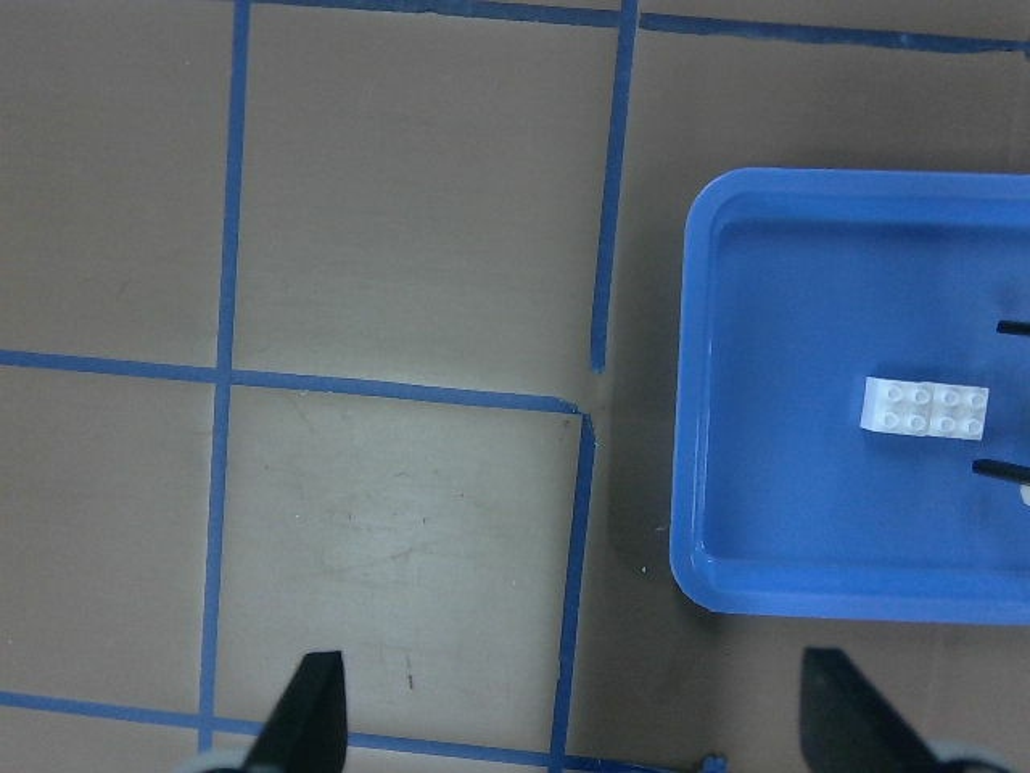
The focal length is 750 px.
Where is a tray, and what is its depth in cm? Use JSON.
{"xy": [715, 572], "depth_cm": 46.9}
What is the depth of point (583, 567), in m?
0.49
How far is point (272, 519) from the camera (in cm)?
49.4
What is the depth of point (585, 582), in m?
0.49
